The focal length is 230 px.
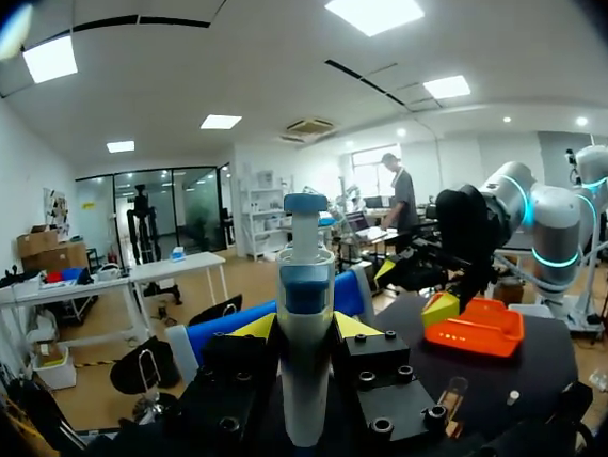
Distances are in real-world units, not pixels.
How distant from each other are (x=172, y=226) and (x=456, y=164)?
6.843 meters

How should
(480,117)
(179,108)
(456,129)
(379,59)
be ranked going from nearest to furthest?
(379,59) < (179,108) < (480,117) < (456,129)

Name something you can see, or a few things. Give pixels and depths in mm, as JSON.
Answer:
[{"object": "pipette", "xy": [304, 282], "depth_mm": 85}]

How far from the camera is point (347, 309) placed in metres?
0.326

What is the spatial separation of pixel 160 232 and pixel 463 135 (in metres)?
7.424

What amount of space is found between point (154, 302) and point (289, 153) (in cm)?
434.5

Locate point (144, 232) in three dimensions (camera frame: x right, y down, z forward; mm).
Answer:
(-2042, 45, 2385)

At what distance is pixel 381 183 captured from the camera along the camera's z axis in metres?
5.762

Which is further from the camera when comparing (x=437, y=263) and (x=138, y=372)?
(x=138, y=372)

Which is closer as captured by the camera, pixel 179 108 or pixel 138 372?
pixel 138 372

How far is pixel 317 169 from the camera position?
584.5cm

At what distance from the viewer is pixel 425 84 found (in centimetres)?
219.6

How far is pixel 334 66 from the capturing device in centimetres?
198.4

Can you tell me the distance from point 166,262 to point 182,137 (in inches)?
118.74

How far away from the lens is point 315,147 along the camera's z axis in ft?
17.746

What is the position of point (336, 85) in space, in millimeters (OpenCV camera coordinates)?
(418, -1828, 2473)

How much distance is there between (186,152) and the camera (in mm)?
4611

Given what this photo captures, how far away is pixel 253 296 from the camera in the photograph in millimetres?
2718
